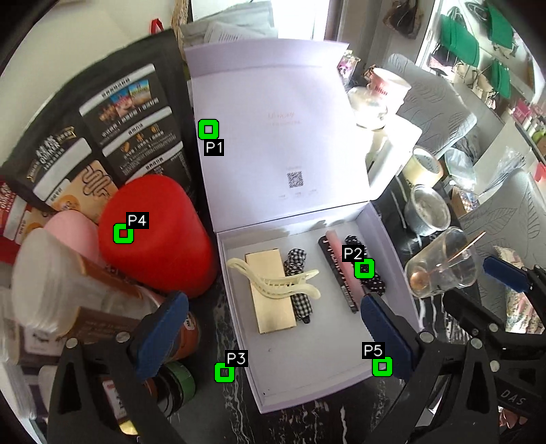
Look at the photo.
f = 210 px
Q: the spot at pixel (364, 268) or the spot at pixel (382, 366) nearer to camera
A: spot at pixel (382, 366)
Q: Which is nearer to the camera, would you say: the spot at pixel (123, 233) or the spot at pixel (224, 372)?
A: spot at pixel (123, 233)
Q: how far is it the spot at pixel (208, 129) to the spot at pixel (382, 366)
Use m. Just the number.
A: 0.363
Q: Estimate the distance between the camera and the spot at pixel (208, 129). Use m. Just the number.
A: 0.233
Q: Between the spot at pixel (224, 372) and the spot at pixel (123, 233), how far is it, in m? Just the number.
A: 0.211
